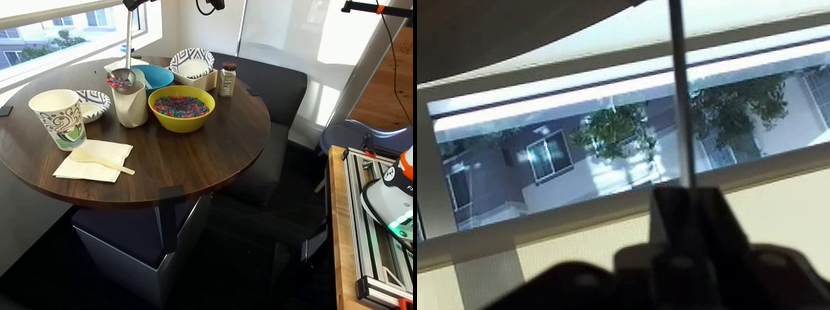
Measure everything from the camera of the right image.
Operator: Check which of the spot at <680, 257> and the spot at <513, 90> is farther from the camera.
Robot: the spot at <513, 90>
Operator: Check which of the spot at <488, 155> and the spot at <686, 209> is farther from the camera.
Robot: the spot at <488, 155>
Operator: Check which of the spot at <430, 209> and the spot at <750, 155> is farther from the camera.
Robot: the spot at <750, 155>
